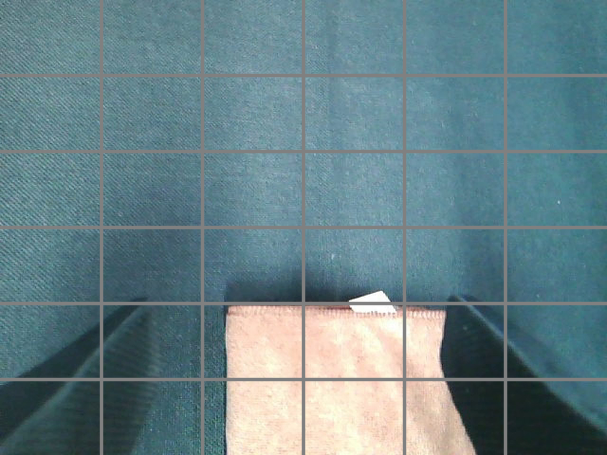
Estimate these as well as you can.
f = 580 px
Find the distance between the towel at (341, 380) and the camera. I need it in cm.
~30.0 centimeters

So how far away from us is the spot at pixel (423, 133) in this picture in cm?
~36.3 centimeters

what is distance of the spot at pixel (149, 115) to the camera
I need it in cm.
~28.9 centimeters

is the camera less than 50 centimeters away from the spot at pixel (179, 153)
Yes

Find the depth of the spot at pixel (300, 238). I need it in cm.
~31.2 centimeters

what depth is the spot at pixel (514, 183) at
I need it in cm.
~38.8 centimeters

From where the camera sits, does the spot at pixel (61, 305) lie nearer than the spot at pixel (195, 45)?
Yes

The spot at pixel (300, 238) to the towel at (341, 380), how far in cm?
~7.8 centimeters

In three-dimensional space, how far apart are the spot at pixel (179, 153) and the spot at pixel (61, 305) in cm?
~9.1 centimeters

